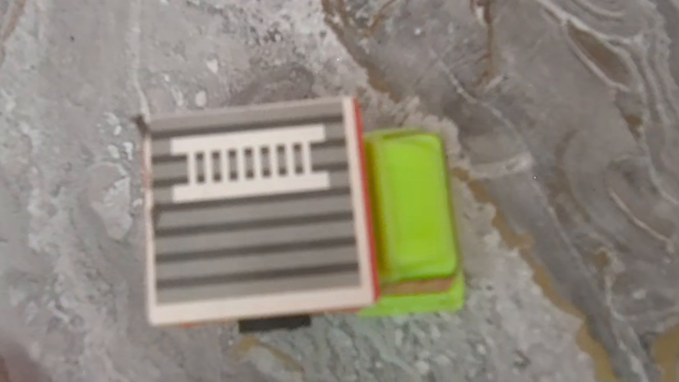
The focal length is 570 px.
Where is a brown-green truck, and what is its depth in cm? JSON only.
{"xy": [257, 209], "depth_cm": 7.3}
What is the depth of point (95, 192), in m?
0.112
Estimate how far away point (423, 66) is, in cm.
11.4
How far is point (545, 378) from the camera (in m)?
0.103
